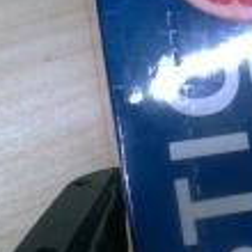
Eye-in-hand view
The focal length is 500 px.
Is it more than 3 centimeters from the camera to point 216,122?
Yes.

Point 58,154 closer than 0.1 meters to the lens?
No.

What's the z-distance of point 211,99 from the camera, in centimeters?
Maybe 8.2 centimeters.

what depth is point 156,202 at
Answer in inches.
That's 3.2 inches.

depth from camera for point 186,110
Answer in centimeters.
Somewhere near 8.2 centimeters.

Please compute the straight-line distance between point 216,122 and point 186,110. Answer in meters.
I get 0.005 meters.

